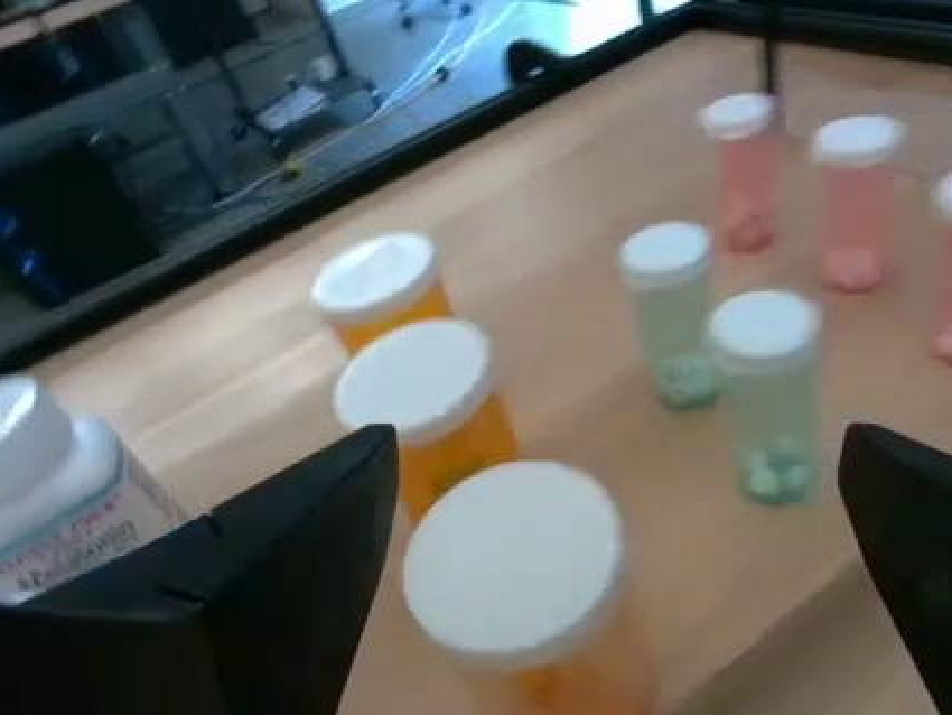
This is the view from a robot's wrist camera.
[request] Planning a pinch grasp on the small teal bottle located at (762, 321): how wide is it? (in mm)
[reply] 23 mm
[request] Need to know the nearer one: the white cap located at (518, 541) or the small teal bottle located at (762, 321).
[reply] the white cap
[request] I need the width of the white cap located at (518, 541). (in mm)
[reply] 43 mm
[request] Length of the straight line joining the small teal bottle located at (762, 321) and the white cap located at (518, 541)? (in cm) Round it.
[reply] 9 cm
